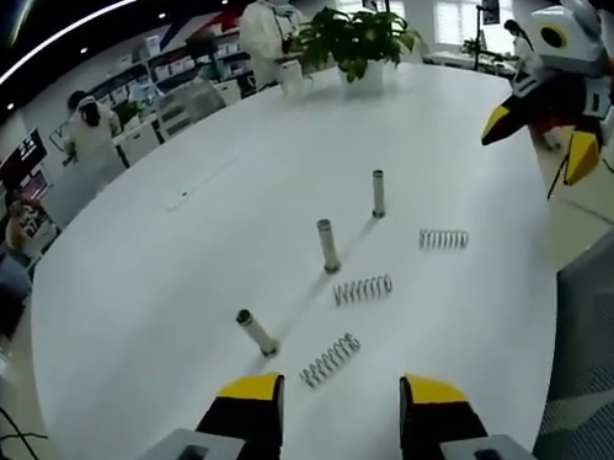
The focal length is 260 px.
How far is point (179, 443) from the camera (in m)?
0.05
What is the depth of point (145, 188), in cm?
48.8
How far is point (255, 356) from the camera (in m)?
0.20
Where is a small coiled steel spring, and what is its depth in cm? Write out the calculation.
Location: (373, 287)
Opposite edges: (333, 296), (391, 283)
Apparent size = √((391 − 333)² + (296 − 283)²) = 59 px
Physical size ≈ 5.4 cm
Depth = focal length × physical size ÷ apparent size = 260 × 5.4 ÷ 59 = 23.8 cm
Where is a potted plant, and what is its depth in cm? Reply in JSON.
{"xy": [362, 41], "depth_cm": 56.1}
